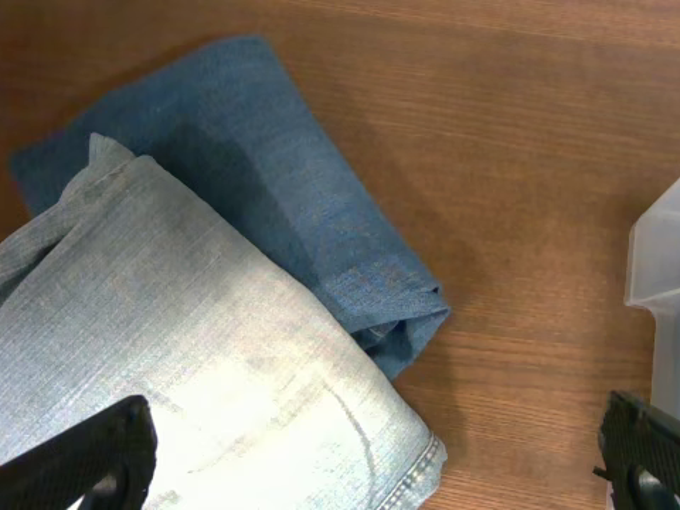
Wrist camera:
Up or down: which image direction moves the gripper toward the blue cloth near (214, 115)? up
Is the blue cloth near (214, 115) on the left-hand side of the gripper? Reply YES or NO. YES
